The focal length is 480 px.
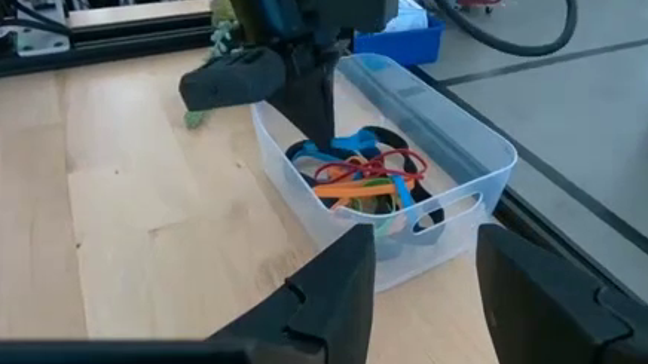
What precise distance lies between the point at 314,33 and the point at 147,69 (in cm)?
34.4

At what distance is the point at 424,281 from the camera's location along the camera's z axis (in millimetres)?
334

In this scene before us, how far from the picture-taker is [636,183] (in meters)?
1.70

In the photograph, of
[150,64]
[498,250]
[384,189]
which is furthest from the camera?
[150,64]

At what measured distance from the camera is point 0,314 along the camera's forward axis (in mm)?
324

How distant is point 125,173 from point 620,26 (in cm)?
345.2

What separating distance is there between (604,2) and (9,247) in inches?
156.76

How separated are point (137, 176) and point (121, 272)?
0.355 feet

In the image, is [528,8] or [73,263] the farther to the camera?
[528,8]

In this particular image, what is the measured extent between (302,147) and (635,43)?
312.2cm

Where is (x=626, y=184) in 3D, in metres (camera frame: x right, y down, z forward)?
(1.139, 0.013, 1.695)

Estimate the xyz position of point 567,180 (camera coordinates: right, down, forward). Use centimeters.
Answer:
(91.6, -0.4, 172.5)

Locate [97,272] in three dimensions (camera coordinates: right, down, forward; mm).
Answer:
(-152, 61, 347)

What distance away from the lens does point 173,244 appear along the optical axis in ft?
1.21

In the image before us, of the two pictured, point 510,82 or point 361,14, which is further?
point 510,82

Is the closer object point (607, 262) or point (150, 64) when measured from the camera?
point (150, 64)

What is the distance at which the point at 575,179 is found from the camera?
5.658 ft

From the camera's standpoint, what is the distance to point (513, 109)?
6.972 feet

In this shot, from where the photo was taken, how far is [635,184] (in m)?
1.69

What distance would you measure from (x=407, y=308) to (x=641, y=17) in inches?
147.26

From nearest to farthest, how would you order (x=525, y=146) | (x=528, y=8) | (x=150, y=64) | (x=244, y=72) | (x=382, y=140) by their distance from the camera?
(x=244, y=72)
(x=382, y=140)
(x=150, y=64)
(x=525, y=146)
(x=528, y=8)

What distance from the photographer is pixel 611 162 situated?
1804mm

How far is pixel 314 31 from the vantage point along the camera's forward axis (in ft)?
1.00
